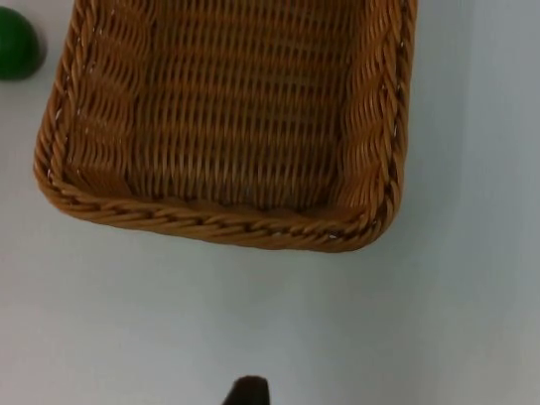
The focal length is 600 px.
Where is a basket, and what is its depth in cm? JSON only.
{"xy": [219, 222], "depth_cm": 32.0}
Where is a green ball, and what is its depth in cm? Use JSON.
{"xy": [7, 42], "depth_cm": 37.1}
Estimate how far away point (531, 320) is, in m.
0.369
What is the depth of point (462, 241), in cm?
38.0
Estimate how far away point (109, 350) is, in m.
0.367
